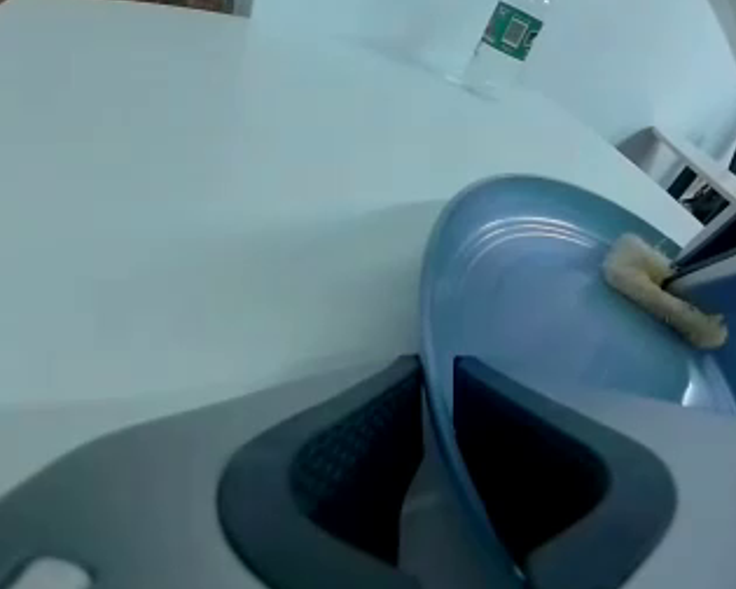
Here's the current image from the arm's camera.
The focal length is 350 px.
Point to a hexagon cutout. This image doesn't seem to have a hexagon cutout in it.
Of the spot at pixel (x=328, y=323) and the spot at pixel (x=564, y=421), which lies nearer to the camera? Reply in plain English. The spot at pixel (x=564, y=421) sits closer.
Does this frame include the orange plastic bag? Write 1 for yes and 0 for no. 0
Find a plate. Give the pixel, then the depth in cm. (x=561, y=293), 16.2 cm
